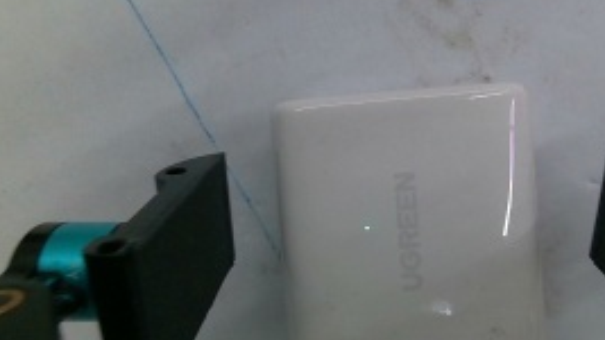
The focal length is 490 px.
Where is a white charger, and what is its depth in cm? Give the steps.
Location: (406, 189)
Endpoints: (286, 266), (535, 247)
Size in the image = √((535 − 286)² + (266 − 247)²) = 250 px
Real size ≈ 4.3 cm
Distance = focal length × real size / size in the image = 490 × 4.3 / 250 = 8.4 cm
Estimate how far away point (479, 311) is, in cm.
8.4
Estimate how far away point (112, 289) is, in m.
0.063
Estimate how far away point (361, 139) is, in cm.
8.5
